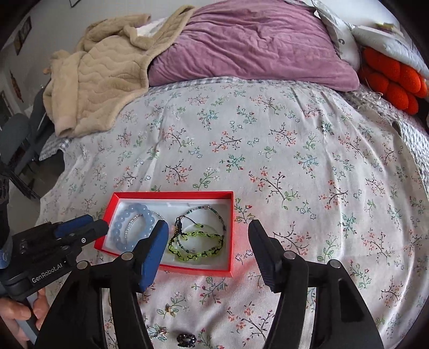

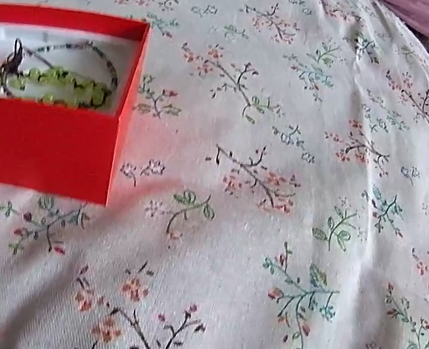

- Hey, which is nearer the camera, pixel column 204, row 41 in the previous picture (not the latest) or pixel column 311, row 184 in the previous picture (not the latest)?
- Of pixel column 311, row 184 in the previous picture (not the latest) and pixel column 204, row 41 in the previous picture (not the latest), the one nearer the lens is pixel column 311, row 184 in the previous picture (not the latest).
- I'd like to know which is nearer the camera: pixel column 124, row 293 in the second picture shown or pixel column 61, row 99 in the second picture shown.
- Measured from the camera, the closer of pixel column 124, row 293 in the second picture shown and pixel column 61, row 99 in the second picture shown is pixel column 124, row 293 in the second picture shown.
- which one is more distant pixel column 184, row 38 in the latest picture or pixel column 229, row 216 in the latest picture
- Of the two, pixel column 184, row 38 in the latest picture and pixel column 229, row 216 in the latest picture, the farther is pixel column 184, row 38 in the latest picture.
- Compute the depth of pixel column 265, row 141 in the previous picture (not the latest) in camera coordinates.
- Seen from the camera, pixel column 265, row 141 in the previous picture (not the latest) lies at a depth of 29.6 cm.
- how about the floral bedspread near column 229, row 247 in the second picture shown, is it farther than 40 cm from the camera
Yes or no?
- no
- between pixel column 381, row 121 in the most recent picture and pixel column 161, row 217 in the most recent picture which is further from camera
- Of pixel column 381, row 121 in the most recent picture and pixel column 161, row 217 in the most recent picture, the one farther from the camera is pixel column 381, row 121 in the most recent picture.
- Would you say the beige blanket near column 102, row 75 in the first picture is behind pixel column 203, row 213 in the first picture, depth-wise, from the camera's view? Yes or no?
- yes
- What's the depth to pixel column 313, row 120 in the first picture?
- Seen from the camera, pixel column 313, row 120 in the first picture lies at a depth of 27.9 cm.
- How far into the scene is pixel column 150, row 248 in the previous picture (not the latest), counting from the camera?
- The distance between the camera and pixel column 150, row 248 in the previous picture (not the latest) comes out to 8.3 cm.
